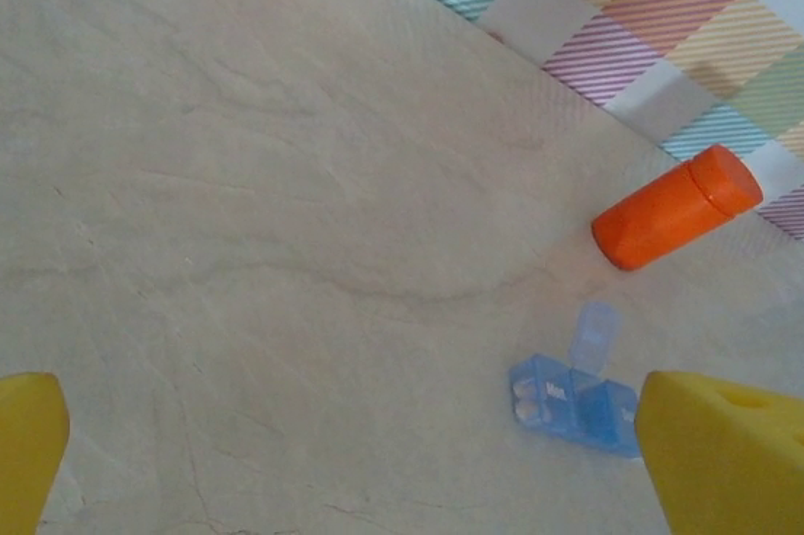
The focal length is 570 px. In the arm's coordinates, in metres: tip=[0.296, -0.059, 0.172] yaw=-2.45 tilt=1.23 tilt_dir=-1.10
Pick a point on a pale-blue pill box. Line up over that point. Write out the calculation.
Pale-blue pill box: pixel (573, 396)
Going straight down, the gripper lands: below the picture
Error right in the picture ~ 0.226 m
Error up in the picture ~ 0.084 m
Picture right, in the arm's axes = (cos(yaw), sin(yaw)) = (cos(-2.45), sin(-2.45)) = (-0.770, -0.638)
Picture up, in the arm's axes = (-sin(yaw), cos(yaw)) = (0.638, -0.770)
Move = error right * picture right + error up * picture up = 0.226 * (-0.770, -0.638) + 0.084 * (0.638, -0.770) = (-0.120, -0.209) m
New position = tip + move = (0.296, -0.059) + (-0.120, -0.209) = (0.176, -0.268) m
Length of the move = sqrt((-0.120)**2 + (-0.209)**2) = 0.241 m
Already lined up (within 0.02 m)? 0.241 >= 0.02, so no
